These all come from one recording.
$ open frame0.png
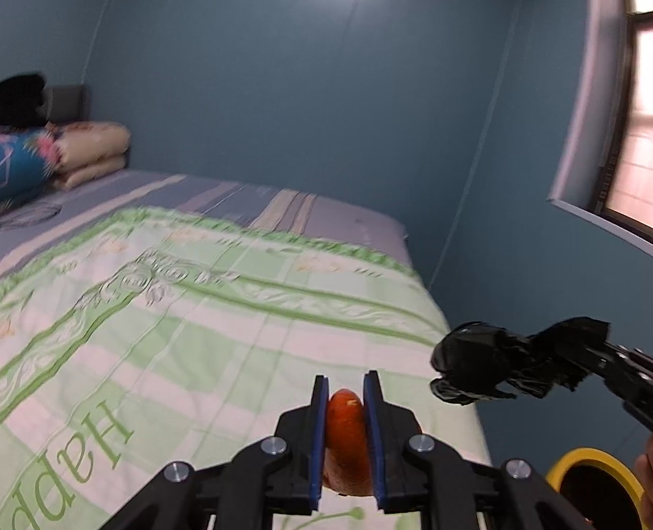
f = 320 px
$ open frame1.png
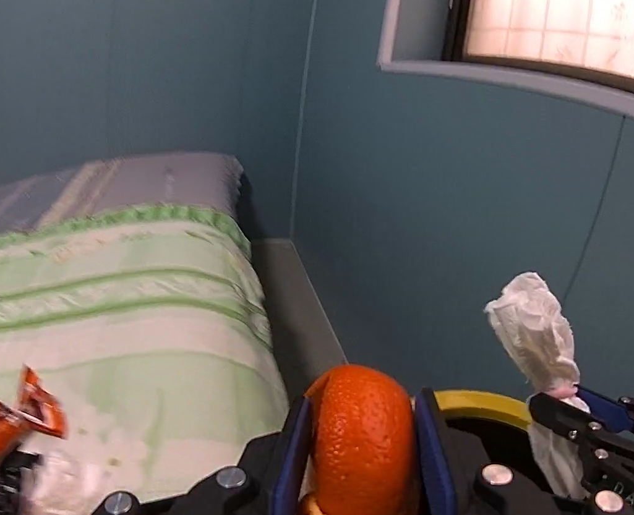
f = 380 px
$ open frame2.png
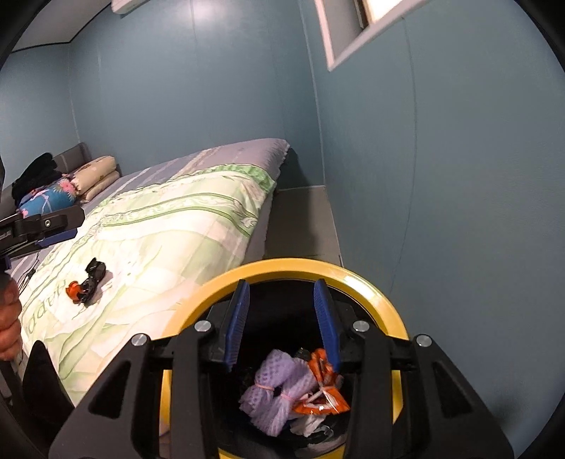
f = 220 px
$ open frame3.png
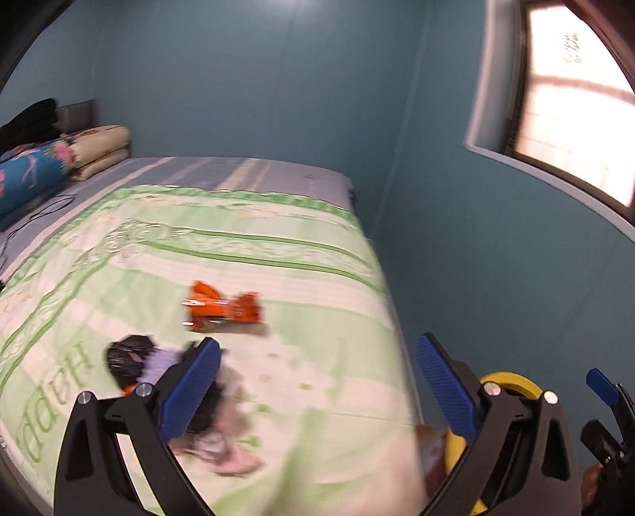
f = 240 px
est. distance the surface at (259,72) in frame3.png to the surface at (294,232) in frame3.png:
4 ft
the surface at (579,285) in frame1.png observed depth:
1 ft
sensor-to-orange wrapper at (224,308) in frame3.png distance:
1 ft
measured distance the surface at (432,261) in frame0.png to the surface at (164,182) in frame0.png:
5 ft
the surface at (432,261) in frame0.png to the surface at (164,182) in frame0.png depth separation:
1 ft
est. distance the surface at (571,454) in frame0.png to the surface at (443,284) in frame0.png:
5 ft
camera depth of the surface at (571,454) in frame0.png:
1 ft
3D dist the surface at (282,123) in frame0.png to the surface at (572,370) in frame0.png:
6 ft
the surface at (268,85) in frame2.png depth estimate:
5 ft
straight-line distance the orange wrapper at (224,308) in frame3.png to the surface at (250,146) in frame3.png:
5 ft
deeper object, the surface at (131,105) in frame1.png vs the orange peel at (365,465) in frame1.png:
the surface at (131,105) in frame1.png
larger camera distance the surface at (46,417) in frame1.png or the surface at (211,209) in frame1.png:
the surface at (211,209) in frame1.png
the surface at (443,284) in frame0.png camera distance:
5 ft
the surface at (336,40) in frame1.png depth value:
4 ft
